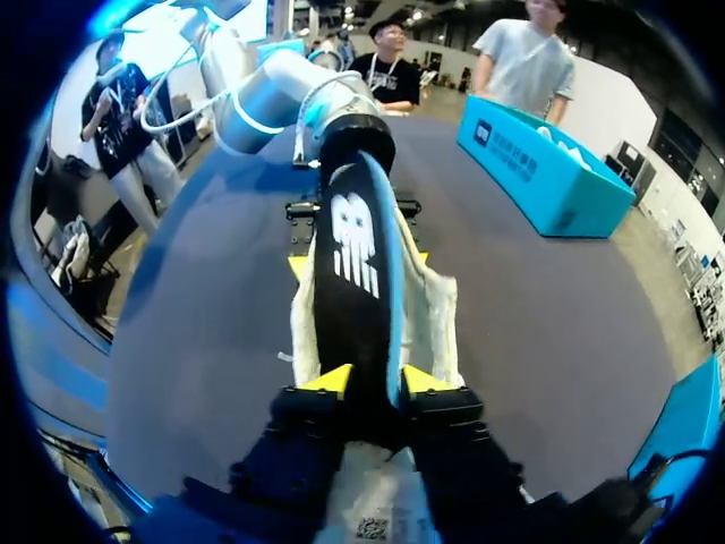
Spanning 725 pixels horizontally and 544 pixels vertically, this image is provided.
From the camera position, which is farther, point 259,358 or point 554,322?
point 554,322

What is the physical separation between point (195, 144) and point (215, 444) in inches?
153.27

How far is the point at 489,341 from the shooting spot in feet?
0.69

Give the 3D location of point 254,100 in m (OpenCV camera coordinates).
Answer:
(-0.160, -0.230, 0.212)

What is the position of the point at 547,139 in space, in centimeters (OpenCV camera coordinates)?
(26.5, -21.7, 25.4)

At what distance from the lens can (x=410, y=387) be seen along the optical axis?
3.54 inches

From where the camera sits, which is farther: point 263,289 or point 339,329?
point 263,289

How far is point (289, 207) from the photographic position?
0.697 feet

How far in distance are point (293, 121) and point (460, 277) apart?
30.9cm

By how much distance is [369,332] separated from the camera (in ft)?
0.37

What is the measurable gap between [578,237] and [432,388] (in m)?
0.47

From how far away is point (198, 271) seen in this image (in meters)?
0.23

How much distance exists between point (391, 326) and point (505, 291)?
0.20m

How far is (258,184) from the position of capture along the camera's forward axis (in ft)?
1.12

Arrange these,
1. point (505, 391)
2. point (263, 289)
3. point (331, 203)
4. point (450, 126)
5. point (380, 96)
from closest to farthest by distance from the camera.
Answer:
point (331, 203), point (505, 391), point (263, 289), point (450, 126), point (380, 96)

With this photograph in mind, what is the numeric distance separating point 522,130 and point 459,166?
0.523 ft

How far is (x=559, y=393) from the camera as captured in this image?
174mm

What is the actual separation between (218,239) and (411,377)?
0.29m

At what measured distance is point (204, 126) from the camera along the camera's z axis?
7.546 ft

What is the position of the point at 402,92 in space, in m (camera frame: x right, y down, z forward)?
(0.159, -1.206, 1.191)

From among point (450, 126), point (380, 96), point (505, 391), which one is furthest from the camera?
point (380, 96)

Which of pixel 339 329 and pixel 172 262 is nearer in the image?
pixel 339 329

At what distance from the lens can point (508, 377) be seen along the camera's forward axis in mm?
188
